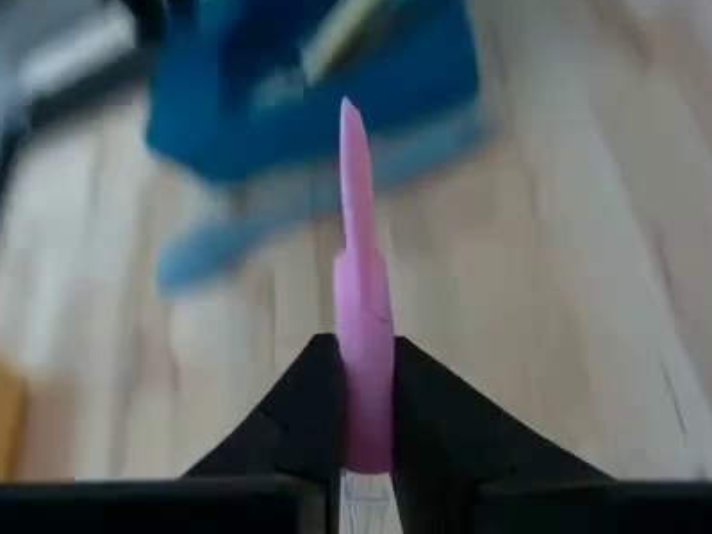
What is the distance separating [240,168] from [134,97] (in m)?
0.23

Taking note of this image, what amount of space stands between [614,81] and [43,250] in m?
0.51

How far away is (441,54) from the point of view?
355mm

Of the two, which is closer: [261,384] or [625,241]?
[625,241]

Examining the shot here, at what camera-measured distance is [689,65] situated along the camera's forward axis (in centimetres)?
34.6

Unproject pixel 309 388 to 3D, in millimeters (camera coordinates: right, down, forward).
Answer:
(-7, 17, 81)

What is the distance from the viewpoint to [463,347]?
32.3 centimetres

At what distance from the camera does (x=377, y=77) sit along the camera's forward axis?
0.37 m

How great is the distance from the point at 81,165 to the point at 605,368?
52.6 cm

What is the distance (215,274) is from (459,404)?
36.7 cm

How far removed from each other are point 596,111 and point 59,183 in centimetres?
51.1

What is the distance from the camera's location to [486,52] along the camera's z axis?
0.42 metres

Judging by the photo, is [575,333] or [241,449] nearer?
[241,449]

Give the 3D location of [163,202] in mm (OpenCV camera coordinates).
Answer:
(-169, -56, 494)

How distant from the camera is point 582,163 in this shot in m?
0.34

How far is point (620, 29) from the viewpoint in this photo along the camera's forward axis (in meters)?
0.38

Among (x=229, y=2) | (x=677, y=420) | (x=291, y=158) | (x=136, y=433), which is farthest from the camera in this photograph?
(x=229, y=2)

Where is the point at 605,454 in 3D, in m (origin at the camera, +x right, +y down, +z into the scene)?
(0.112, 0.085, 0.271)

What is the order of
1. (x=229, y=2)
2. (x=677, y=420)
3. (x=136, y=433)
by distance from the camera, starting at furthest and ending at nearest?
(x=229, y=2) > (x=136, y=433) > (x=677, y=420)

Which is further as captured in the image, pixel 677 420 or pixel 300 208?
pixel 300 208

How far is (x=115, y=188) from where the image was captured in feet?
1.76

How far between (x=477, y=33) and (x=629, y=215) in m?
0.19

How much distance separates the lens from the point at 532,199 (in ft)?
1.14
